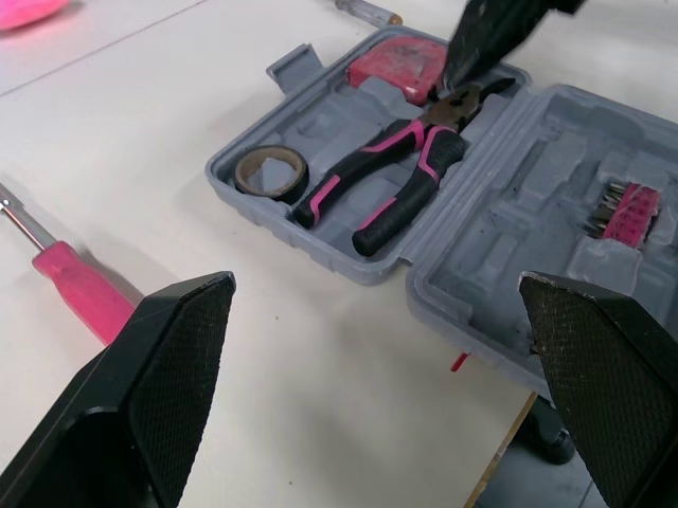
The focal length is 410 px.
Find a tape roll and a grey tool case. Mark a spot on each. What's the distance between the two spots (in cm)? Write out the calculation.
Tape roll: pixel (290, 193), depth: about 22.8 cm
Grey tool case: pixel (506, 214), depth: about 21.8 cm
Gap across the image: about 11.6 cm
Depth gap = 22.8 - 21.8 = 1.0 cm
Straight-line distance = sqrt(gap across the image^2 + depth gap^2) = sqrt(11.6^2 + 1.0^2) = 11.6 cm
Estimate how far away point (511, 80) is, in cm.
27.3
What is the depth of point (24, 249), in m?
0.215
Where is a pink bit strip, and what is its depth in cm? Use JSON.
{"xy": [415, 127], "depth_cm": 24.7}
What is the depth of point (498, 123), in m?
0.246
